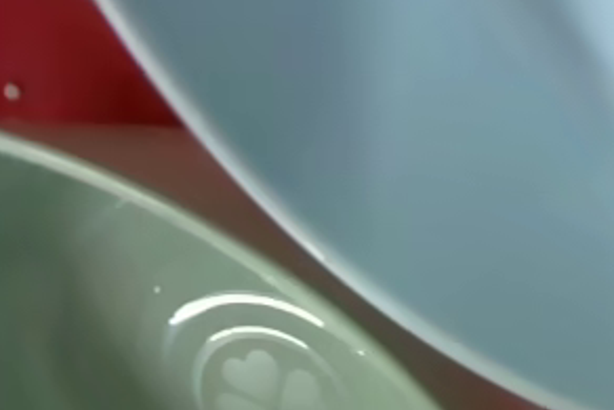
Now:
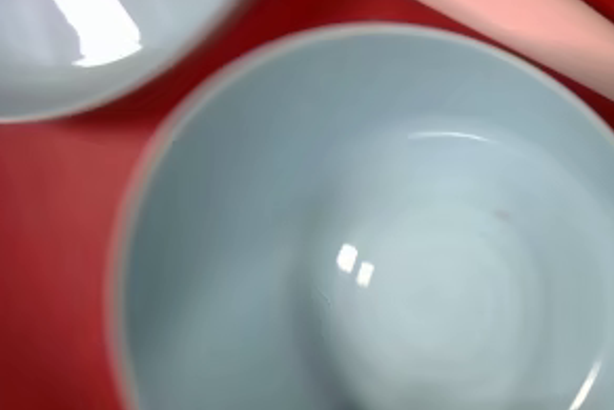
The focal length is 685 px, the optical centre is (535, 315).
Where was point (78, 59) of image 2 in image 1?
out of view
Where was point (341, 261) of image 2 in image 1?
out of view
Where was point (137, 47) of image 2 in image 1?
out of view
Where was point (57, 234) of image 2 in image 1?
out of view
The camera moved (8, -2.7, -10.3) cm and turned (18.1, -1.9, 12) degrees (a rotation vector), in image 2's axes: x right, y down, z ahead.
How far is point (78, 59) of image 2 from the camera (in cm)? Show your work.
Same point in image 1: out of view, so can't triangulate
Depth ≈ 18.2 cm
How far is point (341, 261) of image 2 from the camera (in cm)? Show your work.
Same point in image 1: out of view, so can't triangulate
Depth ≈ 18.2 cm
